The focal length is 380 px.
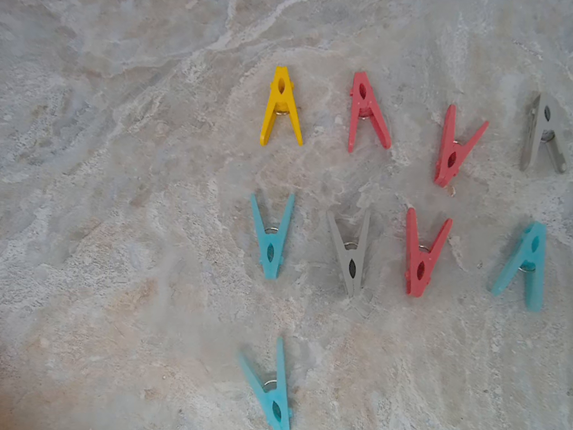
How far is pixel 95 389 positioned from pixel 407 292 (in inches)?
8.31

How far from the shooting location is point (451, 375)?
231 millimetres

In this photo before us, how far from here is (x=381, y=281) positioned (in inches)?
9.84

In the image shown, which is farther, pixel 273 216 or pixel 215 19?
pixel 215 19

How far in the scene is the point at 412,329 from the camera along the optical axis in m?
0.240

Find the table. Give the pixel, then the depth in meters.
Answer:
(31, 125), 0.299 meters

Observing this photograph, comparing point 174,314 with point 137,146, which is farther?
point 137,146

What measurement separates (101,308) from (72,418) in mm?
65

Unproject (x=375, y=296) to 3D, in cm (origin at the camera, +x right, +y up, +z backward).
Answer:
(6.1, -5.2, -24.8)

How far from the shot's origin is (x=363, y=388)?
23.3cm

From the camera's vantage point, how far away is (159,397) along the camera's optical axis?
241 millimetres

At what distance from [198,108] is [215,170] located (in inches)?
1.90

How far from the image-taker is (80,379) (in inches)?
9.76

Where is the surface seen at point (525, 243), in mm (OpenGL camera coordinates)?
(160, -18, -238)

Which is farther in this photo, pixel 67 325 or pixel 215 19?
pixel 215 19

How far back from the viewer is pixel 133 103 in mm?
298

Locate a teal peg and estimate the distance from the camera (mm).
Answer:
[271,392], 226 mm

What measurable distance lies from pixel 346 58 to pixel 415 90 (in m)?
0.058

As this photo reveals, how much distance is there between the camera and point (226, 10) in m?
0.314
